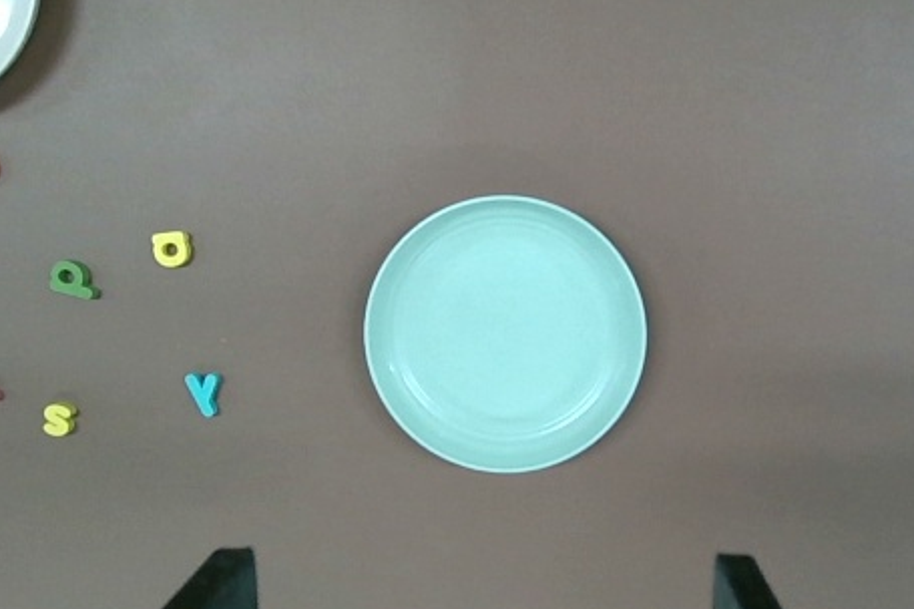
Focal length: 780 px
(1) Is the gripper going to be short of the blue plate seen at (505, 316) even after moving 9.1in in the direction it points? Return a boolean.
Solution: True
